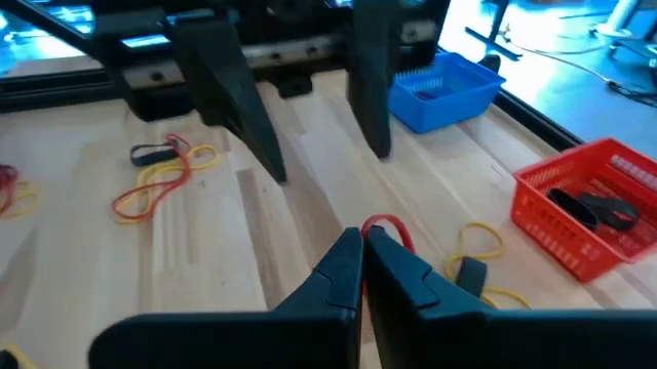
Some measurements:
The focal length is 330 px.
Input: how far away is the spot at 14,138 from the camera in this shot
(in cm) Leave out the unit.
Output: 41.9
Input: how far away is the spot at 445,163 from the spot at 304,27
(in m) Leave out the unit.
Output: 0.289
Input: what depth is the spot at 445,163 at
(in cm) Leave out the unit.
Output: 41.2
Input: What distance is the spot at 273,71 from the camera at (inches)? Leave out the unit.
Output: 7.4
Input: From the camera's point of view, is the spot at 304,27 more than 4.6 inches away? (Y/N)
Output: Y
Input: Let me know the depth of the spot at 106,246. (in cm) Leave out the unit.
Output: 30.5
